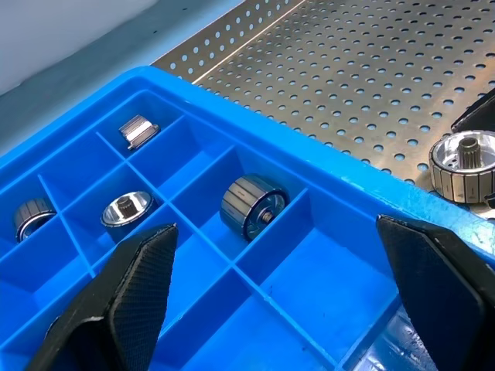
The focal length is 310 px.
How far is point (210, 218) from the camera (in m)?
0.198
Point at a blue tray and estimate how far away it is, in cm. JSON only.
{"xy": [302, 297], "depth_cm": 15.7}
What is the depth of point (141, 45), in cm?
48.4
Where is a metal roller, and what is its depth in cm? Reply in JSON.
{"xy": [462, 156], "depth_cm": 15.9}
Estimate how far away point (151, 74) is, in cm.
22.7
